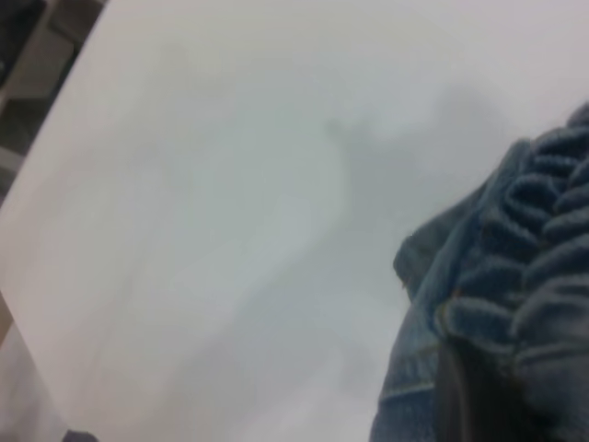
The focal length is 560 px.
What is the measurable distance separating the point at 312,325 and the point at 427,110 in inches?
5.44

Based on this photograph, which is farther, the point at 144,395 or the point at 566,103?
the point at 144,395

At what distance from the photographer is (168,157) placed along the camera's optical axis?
0.47 meters

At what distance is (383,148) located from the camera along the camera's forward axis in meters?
0.33

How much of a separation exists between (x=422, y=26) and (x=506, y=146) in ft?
0.33

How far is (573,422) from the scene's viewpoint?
0.11m

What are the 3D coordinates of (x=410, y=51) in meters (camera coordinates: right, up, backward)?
(0.072, 0.104, -0.335)

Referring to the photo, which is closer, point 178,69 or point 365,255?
point 365,255

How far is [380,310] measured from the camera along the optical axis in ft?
0.97

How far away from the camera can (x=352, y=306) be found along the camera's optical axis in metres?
0.31

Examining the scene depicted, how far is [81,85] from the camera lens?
24.75 inches

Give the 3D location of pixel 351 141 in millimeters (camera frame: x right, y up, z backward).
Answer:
(38, 52, -343)

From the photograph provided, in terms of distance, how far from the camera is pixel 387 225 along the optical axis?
309mm

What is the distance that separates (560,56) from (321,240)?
6.21 inches

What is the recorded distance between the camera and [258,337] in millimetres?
348

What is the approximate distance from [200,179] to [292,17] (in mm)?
140

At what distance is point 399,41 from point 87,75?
409 mm

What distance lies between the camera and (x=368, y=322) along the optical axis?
29.9 centimetres

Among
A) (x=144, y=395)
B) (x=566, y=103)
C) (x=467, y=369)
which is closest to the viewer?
(x=467, y=369)

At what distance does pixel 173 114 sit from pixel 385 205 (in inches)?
9.62

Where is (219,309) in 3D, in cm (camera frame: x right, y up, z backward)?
(-4.7, -5.7, -37.7)

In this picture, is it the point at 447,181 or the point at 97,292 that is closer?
the point at 447,181

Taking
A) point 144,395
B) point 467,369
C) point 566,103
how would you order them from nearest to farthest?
point 467,369
point 566,103
point 144,395
